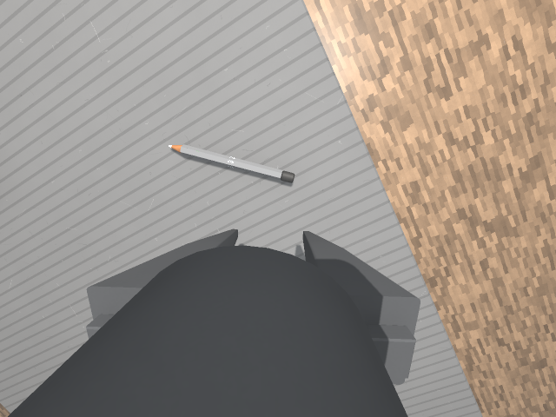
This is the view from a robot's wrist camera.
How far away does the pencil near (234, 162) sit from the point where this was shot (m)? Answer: About 0.18 metres
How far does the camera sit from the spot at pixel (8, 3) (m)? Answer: About 0.17 metres
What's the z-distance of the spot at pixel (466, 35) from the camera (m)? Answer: About 0.75 metres
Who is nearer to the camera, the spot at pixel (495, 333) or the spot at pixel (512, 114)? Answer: The spot at pixel (512, 114)
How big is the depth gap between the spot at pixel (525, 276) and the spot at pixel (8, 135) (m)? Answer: About 0.75 metres
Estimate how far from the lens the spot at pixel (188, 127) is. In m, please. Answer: About 0.18 metres
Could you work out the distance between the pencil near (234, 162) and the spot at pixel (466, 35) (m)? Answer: About 1.04 metres
